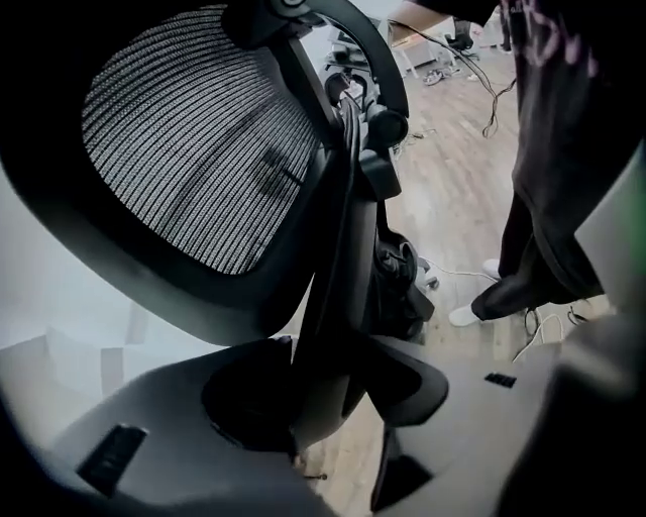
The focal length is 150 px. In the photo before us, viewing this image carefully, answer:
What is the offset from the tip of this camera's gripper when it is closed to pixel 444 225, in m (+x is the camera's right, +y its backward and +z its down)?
(0.868, -0.815, -0.290)

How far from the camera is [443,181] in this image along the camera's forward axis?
1.005 metres

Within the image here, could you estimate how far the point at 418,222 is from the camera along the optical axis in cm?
107.2

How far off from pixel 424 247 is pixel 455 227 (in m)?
0.272

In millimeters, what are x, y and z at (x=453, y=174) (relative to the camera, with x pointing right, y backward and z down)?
(1093, -954, -709)

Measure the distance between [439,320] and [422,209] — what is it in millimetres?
844

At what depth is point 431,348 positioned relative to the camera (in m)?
0.732

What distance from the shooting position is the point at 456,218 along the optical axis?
2.868 ft

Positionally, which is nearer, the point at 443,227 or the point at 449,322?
the point at 449,322

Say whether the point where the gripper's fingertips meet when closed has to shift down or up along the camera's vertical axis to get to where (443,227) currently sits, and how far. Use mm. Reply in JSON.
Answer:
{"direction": "up", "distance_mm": 275}

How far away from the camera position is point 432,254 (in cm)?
93.1

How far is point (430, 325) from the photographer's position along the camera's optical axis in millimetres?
788

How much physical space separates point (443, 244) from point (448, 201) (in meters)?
0.375

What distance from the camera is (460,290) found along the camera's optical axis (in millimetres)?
739

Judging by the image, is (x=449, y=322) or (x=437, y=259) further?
(x=437, y=259)

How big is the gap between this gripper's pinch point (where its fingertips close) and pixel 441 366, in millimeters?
1046

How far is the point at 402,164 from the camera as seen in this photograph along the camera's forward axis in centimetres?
134.6

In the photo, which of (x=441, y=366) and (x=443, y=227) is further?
(x=443, y=227)

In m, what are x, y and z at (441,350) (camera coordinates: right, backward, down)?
(0.697, -0.686, 0.550)

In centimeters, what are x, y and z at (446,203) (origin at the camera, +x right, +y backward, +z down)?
(94.6, -95.1, -42.3)

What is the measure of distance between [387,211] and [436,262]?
2.084ft

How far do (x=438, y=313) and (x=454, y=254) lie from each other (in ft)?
1.308

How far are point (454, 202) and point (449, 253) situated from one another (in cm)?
42.7

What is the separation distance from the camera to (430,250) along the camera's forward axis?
3.109ft
